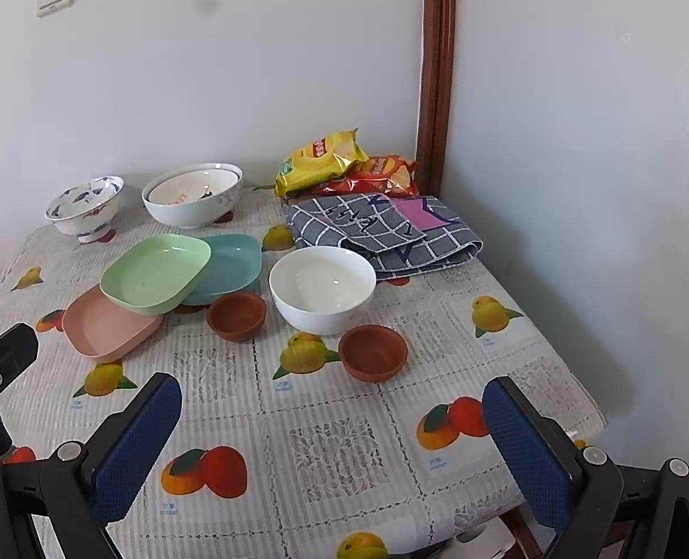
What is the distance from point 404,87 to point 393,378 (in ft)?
2.150

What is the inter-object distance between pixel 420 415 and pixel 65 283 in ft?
1.877

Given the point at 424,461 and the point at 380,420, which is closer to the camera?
the point at 424,461

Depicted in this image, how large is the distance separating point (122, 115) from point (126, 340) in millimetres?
498

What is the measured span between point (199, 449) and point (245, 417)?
2.26 inches

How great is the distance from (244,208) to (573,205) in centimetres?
58.5

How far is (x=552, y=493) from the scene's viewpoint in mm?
62

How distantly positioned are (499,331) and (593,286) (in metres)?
0.194

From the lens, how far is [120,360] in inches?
14.07

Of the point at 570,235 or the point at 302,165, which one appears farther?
the point at 302,165

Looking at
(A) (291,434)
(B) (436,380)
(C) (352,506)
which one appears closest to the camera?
(C) (352,506)

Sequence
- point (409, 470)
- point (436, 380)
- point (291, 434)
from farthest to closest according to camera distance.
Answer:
point (436, 380), point (291, 434), point (409, 470)

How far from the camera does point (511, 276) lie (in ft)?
2.098

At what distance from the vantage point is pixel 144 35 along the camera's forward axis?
491mm

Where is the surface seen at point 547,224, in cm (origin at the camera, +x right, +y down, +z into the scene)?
(34.4, -9.2, 52.4)

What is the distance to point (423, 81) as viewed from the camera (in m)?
0.708

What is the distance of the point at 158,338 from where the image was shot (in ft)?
1.284

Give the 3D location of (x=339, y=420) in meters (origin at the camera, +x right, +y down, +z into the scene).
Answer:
(-0.005, 0.136, 0.324)

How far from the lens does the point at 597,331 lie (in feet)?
1.460

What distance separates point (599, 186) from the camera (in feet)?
1.316

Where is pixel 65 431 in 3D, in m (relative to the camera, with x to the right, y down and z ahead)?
(-0.302, 0.168, 0.270)

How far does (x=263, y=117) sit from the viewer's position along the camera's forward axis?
67.7cm

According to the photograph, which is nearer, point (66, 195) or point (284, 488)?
point (284, 488)
